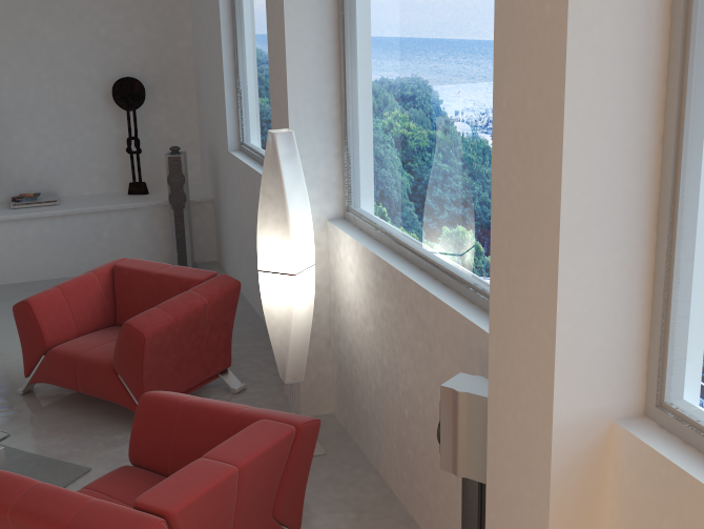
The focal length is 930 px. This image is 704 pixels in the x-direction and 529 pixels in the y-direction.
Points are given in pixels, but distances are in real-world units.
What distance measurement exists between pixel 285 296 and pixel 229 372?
1347 millimetres

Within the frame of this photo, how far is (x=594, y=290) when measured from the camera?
264 cm

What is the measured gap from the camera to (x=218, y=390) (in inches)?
236

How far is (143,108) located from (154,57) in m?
0.51

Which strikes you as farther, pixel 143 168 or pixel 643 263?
pixel 143 168

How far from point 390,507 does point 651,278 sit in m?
2.33

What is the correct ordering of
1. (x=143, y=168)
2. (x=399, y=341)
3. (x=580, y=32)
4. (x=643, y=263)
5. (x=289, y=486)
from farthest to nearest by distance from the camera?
(x=143, y=168) → (x=399, y=341) → (x=289, y=486) → (x=643, y=263) → (x=580, y=32)

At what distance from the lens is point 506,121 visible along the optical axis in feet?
9.06

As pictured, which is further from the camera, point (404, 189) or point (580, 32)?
point (404, 189)

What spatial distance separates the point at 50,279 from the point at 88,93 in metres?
1.82

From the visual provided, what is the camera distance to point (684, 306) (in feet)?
8.58

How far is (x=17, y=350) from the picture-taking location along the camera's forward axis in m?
6.77

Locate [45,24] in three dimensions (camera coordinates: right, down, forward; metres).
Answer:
(-2.85, -2.23, 8.53)

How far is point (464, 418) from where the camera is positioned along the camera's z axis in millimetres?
3230

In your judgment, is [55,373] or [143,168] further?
[143,168]

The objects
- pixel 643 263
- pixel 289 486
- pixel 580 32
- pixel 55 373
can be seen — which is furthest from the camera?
pixel 55 373

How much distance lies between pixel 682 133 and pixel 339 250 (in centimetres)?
281

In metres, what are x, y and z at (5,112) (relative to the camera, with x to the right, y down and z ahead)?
(-3.27, -1.44, 8.61)

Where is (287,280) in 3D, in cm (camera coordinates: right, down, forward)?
(-34, 8, 482)

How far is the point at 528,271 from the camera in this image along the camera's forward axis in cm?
274

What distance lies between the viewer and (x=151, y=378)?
212 inches

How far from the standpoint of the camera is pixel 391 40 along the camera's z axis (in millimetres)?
4430

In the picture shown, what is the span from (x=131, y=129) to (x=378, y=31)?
16.5ft
